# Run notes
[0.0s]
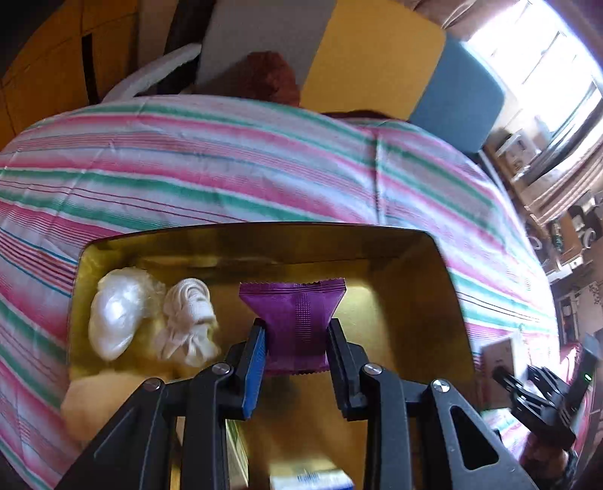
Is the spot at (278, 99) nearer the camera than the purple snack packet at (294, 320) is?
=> nope
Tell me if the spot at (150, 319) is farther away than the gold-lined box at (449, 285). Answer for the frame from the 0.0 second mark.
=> nope
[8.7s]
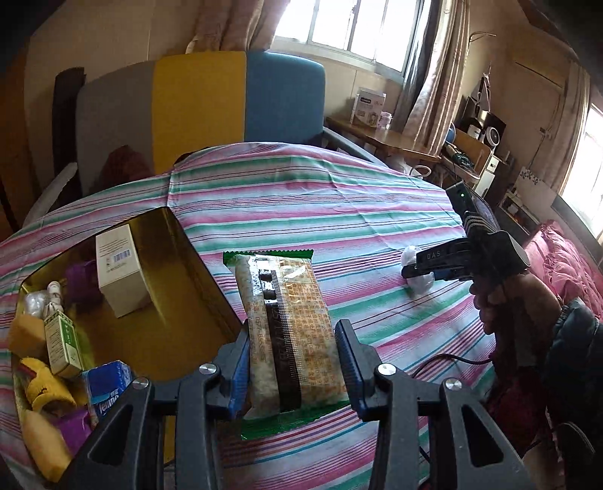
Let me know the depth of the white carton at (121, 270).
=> 182 mm
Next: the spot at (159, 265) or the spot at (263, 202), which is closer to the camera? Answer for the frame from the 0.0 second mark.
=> the spot at (159, 265)
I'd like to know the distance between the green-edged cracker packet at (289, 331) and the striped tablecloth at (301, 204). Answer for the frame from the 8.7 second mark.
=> 346 mm
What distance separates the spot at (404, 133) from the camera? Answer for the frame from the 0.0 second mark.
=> 331 mm
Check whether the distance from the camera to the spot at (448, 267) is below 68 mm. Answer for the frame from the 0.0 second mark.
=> nope
